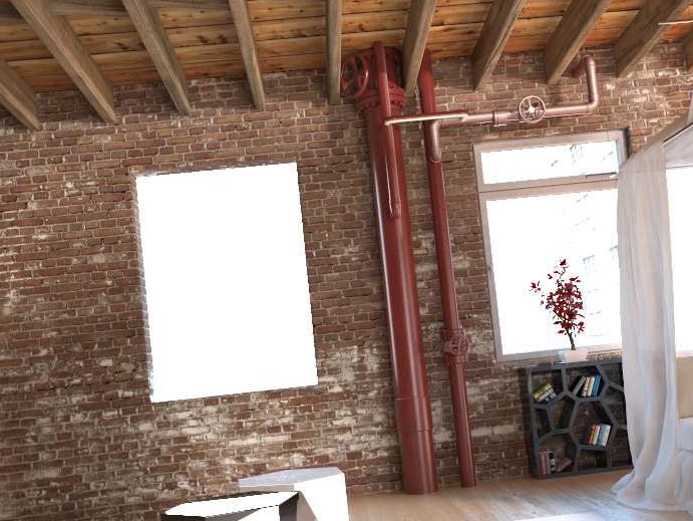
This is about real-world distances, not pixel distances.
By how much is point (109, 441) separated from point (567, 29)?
4.60 metres

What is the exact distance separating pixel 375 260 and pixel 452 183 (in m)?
0.87

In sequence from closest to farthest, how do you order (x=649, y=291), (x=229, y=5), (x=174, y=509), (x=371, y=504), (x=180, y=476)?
(x=174, y=509), (x=649, y=291), (x=229, y=5), (x=371, y=504), (x=180, y=476)

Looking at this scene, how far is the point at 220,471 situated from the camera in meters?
6.78

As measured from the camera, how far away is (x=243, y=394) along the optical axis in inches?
270

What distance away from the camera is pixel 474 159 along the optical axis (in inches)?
283

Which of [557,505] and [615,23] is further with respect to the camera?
[615,23]

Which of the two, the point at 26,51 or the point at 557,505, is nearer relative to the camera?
the point at 557,505

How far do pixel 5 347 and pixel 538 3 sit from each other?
4702 mm

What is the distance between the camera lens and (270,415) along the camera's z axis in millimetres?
6840

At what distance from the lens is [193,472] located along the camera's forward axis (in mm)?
6775

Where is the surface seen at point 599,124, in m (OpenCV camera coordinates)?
(2.04, -1.09, 7.15)

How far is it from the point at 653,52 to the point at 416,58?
7.21 feet

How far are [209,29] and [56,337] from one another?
8.54 feet

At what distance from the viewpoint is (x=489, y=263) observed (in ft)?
23.2

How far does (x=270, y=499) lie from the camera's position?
3858 mm

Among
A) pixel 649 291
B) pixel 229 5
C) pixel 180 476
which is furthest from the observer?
pixel 180 476

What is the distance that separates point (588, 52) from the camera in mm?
7219

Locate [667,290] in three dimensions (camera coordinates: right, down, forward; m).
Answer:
(1.84, 0.17, 5.01)

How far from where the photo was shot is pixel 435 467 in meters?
6.60

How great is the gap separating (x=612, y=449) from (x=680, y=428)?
1757mm

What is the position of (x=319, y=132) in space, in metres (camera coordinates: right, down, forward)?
(-0.22, -1.01, 7.10)

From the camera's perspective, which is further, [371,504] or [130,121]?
[130,121]
